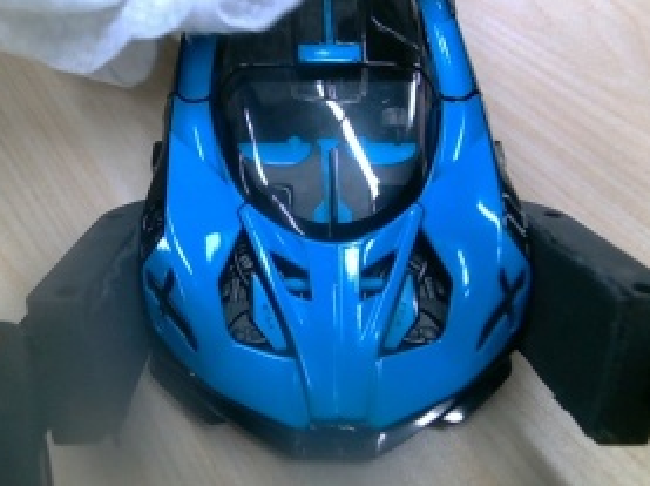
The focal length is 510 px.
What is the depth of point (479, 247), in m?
0.084
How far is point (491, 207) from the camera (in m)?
0.087
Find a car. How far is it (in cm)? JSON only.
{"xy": [334, 278], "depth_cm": 8.5}
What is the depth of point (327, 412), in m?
0.078
